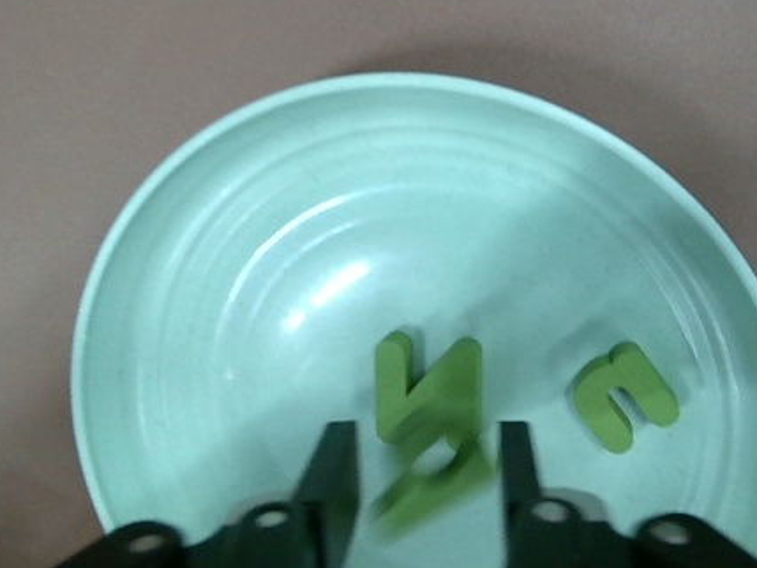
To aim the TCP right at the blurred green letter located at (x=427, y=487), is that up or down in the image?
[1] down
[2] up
[1]
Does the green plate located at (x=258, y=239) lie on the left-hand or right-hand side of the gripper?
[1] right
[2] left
[2]
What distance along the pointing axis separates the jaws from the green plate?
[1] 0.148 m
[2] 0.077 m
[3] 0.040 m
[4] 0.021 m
[3]
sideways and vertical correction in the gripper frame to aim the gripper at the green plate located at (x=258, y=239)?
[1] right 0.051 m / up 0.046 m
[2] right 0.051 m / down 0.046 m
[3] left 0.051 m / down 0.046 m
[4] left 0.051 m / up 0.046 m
[4]
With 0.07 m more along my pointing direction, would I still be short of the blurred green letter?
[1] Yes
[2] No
[2]
